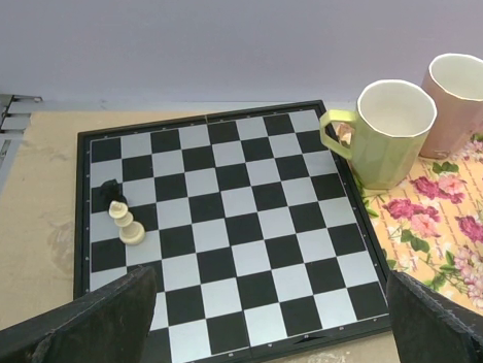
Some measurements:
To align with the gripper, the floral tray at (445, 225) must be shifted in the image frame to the left.
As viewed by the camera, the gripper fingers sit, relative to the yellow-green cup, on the left.
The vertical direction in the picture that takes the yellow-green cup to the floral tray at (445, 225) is down.
